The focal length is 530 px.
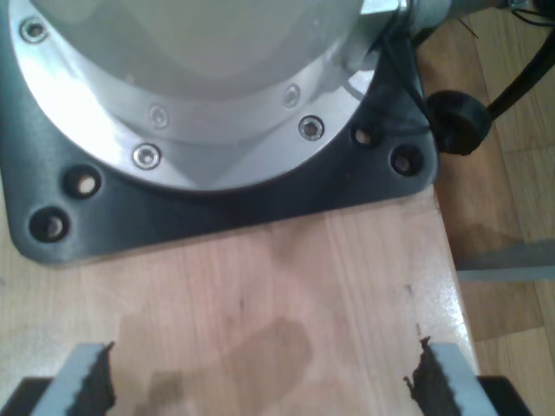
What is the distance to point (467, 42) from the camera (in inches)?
42.20

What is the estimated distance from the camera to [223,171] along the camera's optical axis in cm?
15.6

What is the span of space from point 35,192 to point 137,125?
66 millimetres

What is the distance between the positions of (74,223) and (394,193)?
110 millimetres

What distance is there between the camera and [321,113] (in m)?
0.136

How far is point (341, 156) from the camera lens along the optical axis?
0.173 meters

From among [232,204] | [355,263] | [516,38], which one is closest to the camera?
[232,204]

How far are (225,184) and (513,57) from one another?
108.9 centimetres

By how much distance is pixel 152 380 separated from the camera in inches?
6.93

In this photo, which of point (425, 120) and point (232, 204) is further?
point (425, 120)

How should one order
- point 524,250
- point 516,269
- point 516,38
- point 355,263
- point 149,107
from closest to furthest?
point 149,107, point 355,263, point 516,269, point 524,250, point 516,38

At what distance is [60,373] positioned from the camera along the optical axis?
11.1 cm

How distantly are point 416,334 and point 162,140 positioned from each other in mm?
113

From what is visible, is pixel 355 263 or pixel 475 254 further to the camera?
pixel 475 254

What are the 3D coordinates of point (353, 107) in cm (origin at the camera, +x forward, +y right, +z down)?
(17.2, 2.4, -3.4)

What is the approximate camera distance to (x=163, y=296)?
0.179 meters

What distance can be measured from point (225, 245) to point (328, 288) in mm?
39

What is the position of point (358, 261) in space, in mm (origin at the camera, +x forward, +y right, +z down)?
(189, 29, 18)

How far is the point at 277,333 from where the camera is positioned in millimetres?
183

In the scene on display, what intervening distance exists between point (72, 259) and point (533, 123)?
1.084 m

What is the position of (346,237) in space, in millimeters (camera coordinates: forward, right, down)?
(190, 24, 9)

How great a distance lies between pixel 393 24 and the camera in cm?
14.1

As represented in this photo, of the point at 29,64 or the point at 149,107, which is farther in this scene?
the point at 29,64
